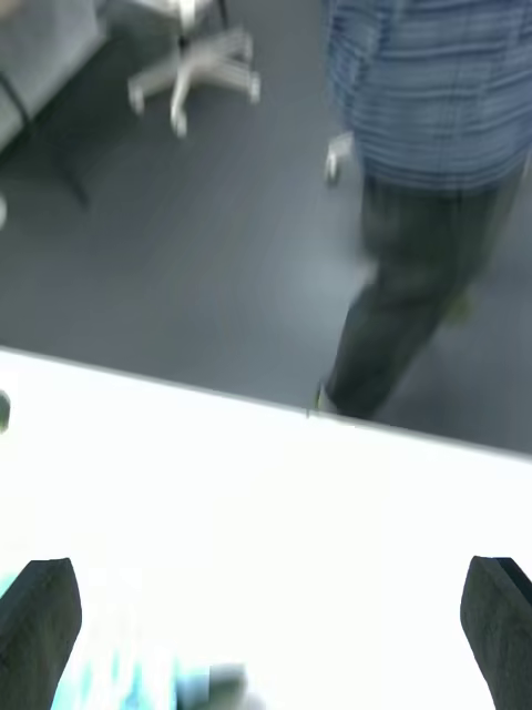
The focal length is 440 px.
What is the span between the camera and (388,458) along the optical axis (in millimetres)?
418

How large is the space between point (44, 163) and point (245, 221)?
3.994ft

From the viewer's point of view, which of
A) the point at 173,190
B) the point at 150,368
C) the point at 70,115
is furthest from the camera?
the point at 70,115

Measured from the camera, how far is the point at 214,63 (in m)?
2.124

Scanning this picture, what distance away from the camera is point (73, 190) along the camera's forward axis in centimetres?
192.4

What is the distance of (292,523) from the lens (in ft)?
1.335

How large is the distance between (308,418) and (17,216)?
6.745 ft

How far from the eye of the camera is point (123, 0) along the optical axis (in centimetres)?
166.5

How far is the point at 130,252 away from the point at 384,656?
163.6cm

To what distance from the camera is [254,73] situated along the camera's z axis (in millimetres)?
2158

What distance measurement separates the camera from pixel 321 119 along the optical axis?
73.84 inches

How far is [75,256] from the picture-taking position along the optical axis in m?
1.766

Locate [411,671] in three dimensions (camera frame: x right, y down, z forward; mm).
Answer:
(117, 244, 334)

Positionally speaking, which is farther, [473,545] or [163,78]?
[163,78]

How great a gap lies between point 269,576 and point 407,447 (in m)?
0.175

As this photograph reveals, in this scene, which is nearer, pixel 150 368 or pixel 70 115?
pixel 150 368

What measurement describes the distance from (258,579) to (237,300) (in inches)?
45.94

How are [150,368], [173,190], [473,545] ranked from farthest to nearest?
1. [173,190]
2. [150,368]
3. [473,545]

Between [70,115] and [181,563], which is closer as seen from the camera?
[181,563]

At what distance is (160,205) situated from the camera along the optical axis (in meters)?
1.813

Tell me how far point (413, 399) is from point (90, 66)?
2708mm

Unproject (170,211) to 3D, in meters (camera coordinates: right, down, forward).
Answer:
(-0.370, -0.595, 1.784)

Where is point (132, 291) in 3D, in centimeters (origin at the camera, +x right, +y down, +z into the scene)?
(-47.2, -24.1, 160.7)
